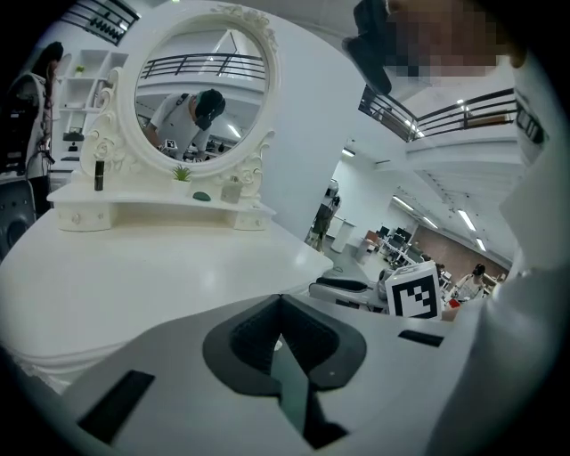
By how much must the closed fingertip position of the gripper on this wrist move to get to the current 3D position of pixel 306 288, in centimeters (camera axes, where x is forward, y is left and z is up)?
(23.6, -5.6, -11.2)

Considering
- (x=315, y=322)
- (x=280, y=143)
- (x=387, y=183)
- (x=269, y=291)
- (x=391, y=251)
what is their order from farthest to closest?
(x=391, y=251)
(x=387, y=183)
(x=280, y=143)
(x=269, y=291)
(x=315, y=322)

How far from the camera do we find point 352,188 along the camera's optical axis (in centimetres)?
337.3

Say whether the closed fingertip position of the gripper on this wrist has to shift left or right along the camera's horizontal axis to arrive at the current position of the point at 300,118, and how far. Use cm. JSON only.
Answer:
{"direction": "right", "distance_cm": 9.3}

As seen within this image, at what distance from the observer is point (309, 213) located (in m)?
0.910

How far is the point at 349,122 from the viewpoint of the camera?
2.399ft

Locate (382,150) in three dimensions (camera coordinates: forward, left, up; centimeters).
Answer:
(224.5, -210.3, 163.1)

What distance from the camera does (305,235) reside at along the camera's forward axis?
0.957 metres

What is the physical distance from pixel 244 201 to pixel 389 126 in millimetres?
3533

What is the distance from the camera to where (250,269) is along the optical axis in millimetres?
320

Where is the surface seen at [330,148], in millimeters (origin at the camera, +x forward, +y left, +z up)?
(777, -310, 519)

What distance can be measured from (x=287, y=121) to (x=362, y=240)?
3930 mm

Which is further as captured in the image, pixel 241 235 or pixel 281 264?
pixel 241 235

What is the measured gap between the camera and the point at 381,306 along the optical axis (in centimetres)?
14.7

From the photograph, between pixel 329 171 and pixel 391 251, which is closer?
pixel 329 171

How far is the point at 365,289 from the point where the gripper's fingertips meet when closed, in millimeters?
156

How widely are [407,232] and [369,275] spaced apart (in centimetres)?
354.9

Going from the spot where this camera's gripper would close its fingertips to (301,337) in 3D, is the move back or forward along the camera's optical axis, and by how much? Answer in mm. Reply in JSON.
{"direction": "back", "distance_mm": 38}

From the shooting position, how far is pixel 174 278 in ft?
0.672

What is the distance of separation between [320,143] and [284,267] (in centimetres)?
77.6

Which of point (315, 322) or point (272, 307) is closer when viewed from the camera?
point (315, 322)

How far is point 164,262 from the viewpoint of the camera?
0.738ft

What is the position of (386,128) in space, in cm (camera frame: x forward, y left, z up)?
(191.0, -205.5, 196.8)

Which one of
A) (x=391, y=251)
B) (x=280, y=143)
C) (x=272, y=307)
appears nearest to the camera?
(x=272, y=307)

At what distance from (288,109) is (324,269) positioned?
0.849 m

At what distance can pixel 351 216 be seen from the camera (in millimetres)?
3574

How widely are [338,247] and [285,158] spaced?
2809 mm
